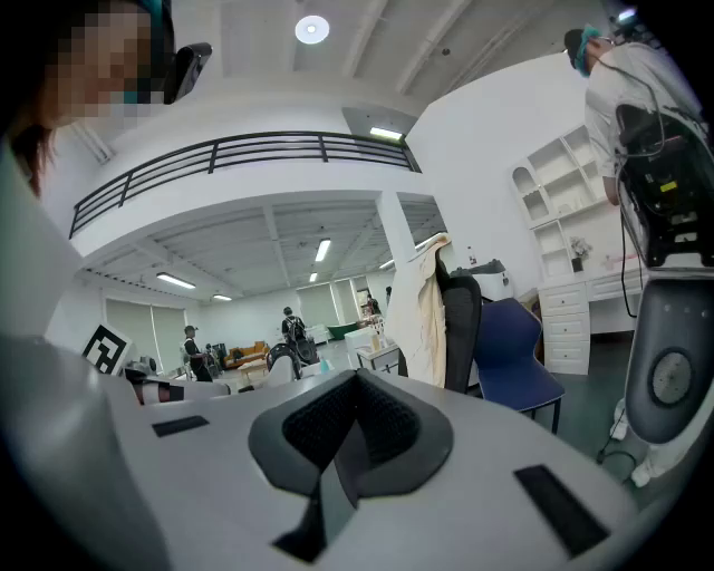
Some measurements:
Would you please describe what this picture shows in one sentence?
A wide-angle view past a gripper's dark jaws shows a large white room with an upper balcony, chairs, white shelving and several people, some of them wearing equipment on their backs.
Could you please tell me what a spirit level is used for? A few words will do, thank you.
Checking that a surface is level or plumb
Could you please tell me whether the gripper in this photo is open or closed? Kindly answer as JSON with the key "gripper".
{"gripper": "closed"}
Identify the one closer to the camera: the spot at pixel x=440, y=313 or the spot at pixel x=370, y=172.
The spot at pixel x=440, y=313.
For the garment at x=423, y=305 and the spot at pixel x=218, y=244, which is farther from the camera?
The spot at pixel x=218, y=244.
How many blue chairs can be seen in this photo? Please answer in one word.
One
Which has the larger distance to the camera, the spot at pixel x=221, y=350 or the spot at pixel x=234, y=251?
The spot at pixel x=221, y=350.
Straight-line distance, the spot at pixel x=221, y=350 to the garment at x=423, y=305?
695 cm.
